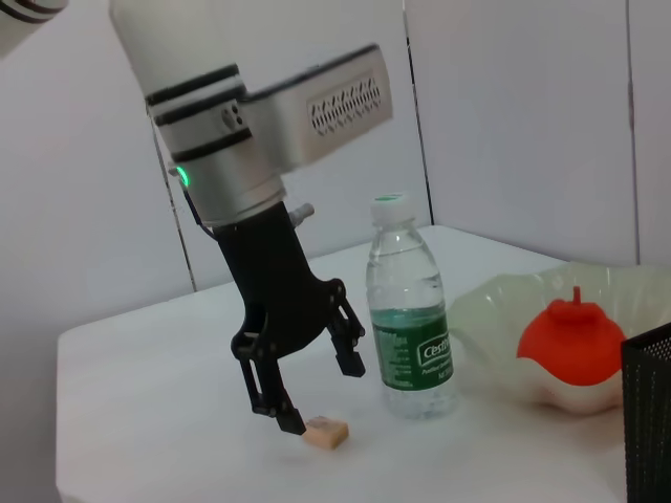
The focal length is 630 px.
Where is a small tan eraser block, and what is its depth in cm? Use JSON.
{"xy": [326, 432], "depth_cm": 48.7}
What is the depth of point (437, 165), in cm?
100.8
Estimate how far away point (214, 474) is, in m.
0.48
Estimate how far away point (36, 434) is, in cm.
89.9
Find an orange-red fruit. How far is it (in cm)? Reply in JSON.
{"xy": [571, 342], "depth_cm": 47.5}
